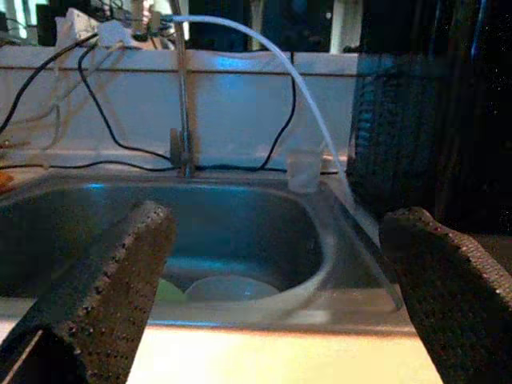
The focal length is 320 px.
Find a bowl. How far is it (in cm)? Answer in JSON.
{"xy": [229, 287], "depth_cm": 52.1}
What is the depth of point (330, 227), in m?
0.424
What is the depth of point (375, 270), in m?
0.316
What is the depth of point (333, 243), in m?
0.377
